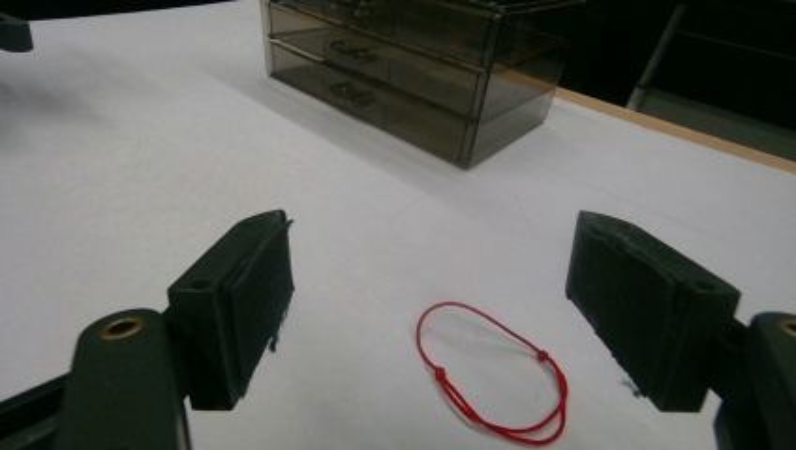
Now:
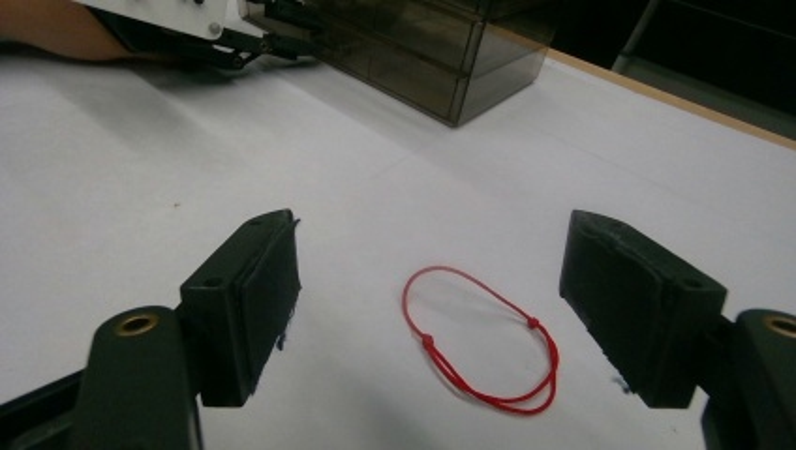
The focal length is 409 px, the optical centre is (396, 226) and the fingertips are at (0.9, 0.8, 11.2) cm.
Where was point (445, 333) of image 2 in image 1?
[457, 366]
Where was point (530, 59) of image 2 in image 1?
[538, 101]
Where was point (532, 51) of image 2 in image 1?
[540, 93]
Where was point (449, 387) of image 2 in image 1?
[461, 417]
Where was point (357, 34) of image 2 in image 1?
[372, 86]
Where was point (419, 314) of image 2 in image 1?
[432, 347]
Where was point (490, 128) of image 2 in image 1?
[501, 169]
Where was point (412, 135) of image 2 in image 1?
[425, 178]
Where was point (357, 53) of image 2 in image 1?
[373, 103]
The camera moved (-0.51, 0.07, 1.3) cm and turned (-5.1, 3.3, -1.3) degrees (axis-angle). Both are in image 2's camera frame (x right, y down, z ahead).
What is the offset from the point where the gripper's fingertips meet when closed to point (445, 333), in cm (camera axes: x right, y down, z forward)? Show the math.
In image 1: (457, 366)
Lens distortion: small
Corrected for the turn = (457, 366) rotated by (5.1, -3.3, 1.3) degrees = (429, 327)
Shift in x = 429 - 445 = -16 px
Pixels from centre = 429 - 396 = 33 px
Depth = (focal length * move right - pixels from centre * move ahead) / shift = (409 * (-0.51) - 33 * 1.3) / (-16) = (-208.59 - 42.9) / (-16) = -251.49 / (-16) = 15.7 cm
Right of the camera = (x - centre x) * depth / focal length = (445 - 396) * 15.7 / 409 = 1.9 cm
Down from the camera = (y - centre y) * depth / focal length = (333 - 226) * 15.7 / 409 = 4.1 cm
Offset = (right, down, depth) - fingertips = (1.9, 4.1, 15.7) - (0.9, 0.8, 11.2) = (1.0, 3.3, 4.5) cm
Between the fingers? no
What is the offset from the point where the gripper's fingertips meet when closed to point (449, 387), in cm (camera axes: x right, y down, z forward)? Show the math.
In image 1: (461, 417)
Lens distortion: small
Corrected for the turn = (461, 417) rotated by (5.1, -3.3, 1.3) degrees = (431, 374)
Shift in x = 431 - 449 = -18 px
Pixels from centre = 431 - 396 = 35 px
Depth = (focal length * move right - pixels from centre * move ahead) / shift = (409 * (-0.51) - 35 * 1.3) / (-18) = (-208.59 - 45.5) / (-18) = -254.09 / (-18) = 14.1 cm
Right of the camera = (x - centre x) * depth / focal length = (449 - 396) * 14.1 / 409 = 1.8 cm
Down from the camera = (y - centre y) * depth / focal length = (387 - 226) * 14.1 / 409 = 5.6 cm
Offset = (right, down, depth) - fingertips = (1.8, 5.6, 14.1) - (0.9, 0.8, 11.2) = (0.9, 4.8, 2.9) cm
Between the fingers? no
